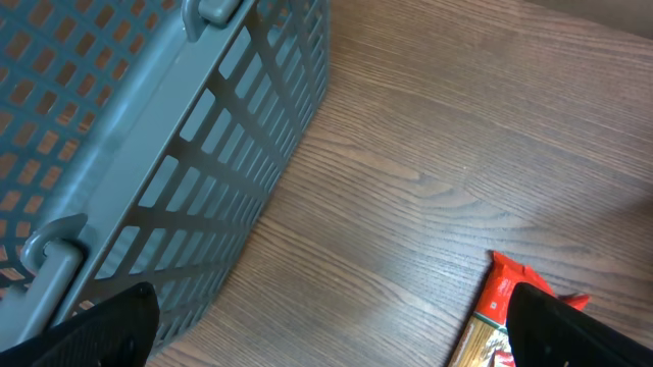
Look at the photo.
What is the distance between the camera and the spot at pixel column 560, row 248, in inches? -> 13.5
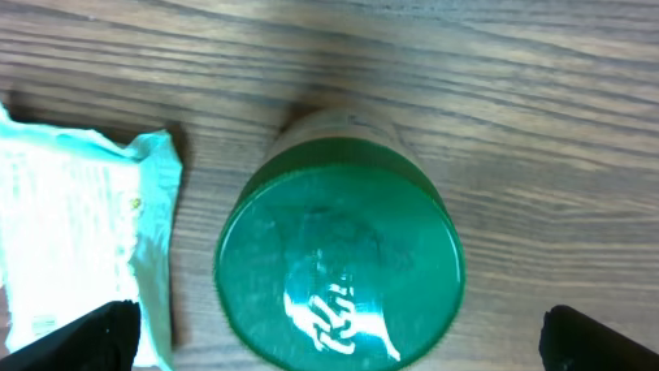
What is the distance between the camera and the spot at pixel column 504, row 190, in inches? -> 7.4
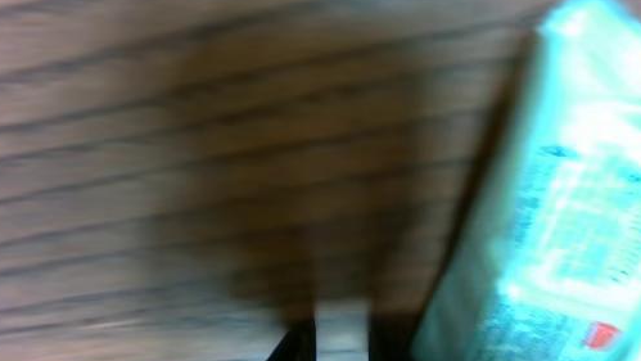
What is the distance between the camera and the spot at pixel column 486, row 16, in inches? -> 3.0
